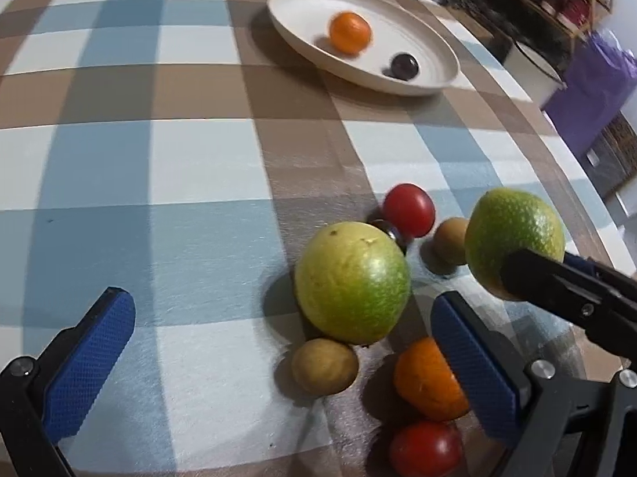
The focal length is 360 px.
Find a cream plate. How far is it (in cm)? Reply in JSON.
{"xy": [303, 9], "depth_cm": 33.8}
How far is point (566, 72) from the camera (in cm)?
101.9
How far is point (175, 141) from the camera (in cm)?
20.7
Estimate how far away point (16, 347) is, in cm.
11.6
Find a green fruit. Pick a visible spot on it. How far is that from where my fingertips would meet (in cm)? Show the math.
Where the fingertips would meet: at (282, 282), depth ≈ 13.1 cm
Green fruit: at (351, 270), depth ≈ 13.0 cm
Ahead = object depth - fingertip depth = 13.0 - 13.1 = -0.1 cm
Right of the fingertips ≈ 2.6 cm
Down from the fingertips ≈ -0.4 cm
Total distance = sqrt(ahead^2 + right^2 + down^2) = sqrt((-0.1)^2 + 2.6^2 + (-0.4)^2) = 2.6 cm
